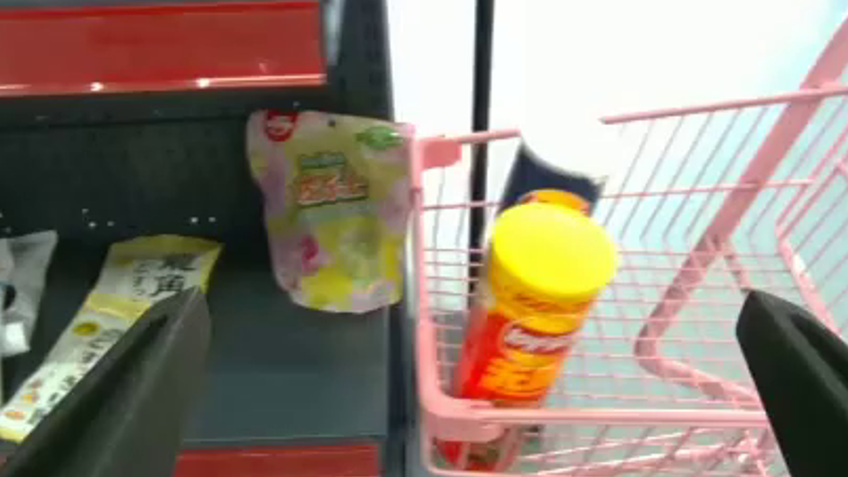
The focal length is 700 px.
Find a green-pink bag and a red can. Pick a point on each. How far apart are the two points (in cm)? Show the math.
Green-pink bag: pixel (319, 207), depth ≈ 69.6 cm
Red can: pixel (524, 336), depth ≈ 38.6 cm
Gap in the image plane ≈ 20.3 cm
Depth gap = 69.6 - 38.6 = 31.0 cm
Straight-line distance = √(gap in the image plane² + depth gap²) = √(20.3² + 31.0²) = 37.1 cm
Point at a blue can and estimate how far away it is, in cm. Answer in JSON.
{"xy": [557, 167], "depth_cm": 44.0}
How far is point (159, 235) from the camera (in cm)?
81.9
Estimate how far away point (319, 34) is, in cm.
34.3
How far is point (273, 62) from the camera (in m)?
0.349
